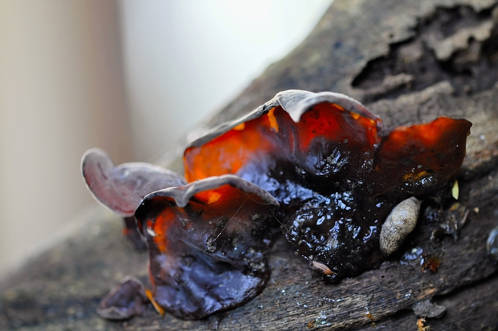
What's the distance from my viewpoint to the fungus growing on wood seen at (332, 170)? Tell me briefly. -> Around 3.5 inches.
